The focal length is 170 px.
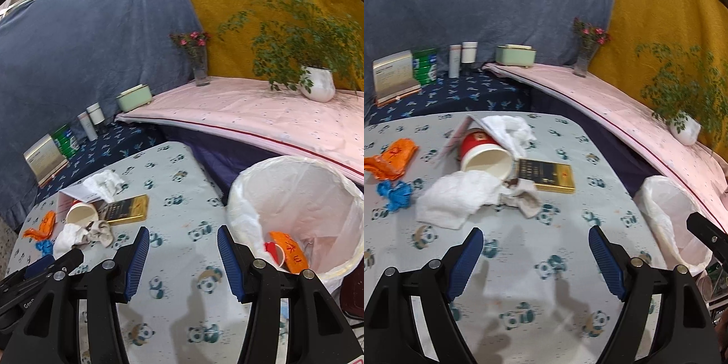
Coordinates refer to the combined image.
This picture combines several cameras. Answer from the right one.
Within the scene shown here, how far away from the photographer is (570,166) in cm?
29.9

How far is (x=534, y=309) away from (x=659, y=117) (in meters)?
1.013

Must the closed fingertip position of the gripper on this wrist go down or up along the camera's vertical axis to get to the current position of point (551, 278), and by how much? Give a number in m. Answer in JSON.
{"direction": "down", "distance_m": 0.076}

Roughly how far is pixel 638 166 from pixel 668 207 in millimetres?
199

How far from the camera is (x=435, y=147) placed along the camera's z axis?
10.84 inches

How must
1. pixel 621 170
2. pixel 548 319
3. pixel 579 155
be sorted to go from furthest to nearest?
pixel 621 170, pixel 579 155, pixel 548 319

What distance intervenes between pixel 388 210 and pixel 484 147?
0.172m

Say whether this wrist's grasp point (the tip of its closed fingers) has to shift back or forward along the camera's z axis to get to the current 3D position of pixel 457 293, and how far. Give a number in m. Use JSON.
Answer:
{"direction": "back", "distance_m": 0.068}

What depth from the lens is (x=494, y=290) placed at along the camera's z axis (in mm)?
150

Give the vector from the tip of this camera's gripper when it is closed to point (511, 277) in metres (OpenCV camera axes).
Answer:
(-0.028, 0.071, 0.035)

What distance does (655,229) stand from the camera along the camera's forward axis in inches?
9.69

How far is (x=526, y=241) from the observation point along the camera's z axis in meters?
0.200

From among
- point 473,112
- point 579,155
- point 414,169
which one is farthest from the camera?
point 473,112

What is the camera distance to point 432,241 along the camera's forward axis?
6.52 inches

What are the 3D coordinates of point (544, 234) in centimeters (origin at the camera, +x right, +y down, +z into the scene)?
(-0.1, 6.7, 21.2)

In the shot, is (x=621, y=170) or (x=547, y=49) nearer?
(x=621, y=170)

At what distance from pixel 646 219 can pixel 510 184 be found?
0.802 feet

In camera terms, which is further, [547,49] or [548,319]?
[547,49]

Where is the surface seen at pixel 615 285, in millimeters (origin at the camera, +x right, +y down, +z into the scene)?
(35, 50, 68)

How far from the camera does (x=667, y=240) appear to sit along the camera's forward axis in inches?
8.88

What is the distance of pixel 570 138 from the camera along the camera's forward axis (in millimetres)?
394

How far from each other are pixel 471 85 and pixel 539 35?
602mm

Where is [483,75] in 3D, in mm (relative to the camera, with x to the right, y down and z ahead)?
(-341, -601, 784)

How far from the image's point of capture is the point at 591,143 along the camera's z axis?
16.00 inches

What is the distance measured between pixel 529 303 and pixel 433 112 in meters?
0.600

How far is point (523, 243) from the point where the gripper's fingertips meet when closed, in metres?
0.080
